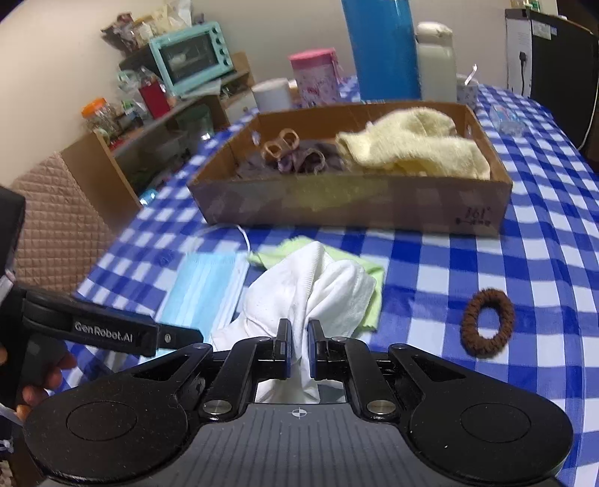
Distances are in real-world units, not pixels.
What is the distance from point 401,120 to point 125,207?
35.53 inches

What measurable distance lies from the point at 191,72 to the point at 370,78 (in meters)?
0.949

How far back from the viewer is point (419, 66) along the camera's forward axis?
36.6 centimetres

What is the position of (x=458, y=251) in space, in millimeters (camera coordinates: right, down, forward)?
(148, -7, 229)

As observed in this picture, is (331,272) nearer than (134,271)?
Yes

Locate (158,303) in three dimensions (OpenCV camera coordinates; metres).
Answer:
(-0.151, 0.048, 0.273)

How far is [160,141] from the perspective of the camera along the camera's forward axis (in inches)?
42.00

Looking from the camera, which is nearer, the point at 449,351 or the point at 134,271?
the point at 449,351

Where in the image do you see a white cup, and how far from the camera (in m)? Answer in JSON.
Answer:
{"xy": [271, 95], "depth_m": 0.515}

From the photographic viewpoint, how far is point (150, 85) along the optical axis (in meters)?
0.752

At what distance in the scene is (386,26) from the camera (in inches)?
13.06

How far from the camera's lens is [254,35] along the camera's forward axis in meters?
1.014

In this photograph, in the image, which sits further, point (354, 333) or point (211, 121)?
point (211, 121)

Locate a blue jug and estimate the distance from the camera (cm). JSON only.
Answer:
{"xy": [382, 48], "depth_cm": 36.8}

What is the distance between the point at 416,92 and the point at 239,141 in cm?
34.2

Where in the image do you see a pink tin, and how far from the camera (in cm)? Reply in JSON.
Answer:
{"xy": [314, 74], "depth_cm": 46.2}

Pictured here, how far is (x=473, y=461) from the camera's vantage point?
34 mm

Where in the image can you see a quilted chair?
[55, 225]

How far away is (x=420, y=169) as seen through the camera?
22.3cm

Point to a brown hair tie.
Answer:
[486, 321]

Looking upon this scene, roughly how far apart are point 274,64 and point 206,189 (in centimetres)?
120.2

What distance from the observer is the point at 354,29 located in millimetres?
369

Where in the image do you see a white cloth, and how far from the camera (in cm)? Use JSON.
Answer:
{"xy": [314, 285], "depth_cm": 15.8}
